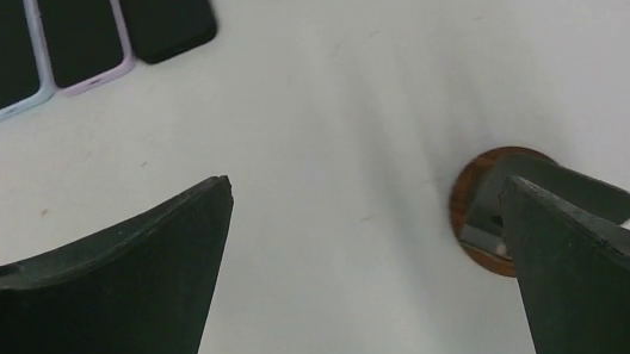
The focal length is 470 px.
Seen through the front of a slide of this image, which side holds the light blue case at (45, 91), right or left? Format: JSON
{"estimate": "left"}

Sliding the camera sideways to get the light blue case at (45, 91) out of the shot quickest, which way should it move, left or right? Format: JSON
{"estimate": "right"}

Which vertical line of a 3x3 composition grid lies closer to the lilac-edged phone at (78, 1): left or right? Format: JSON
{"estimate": "left"}

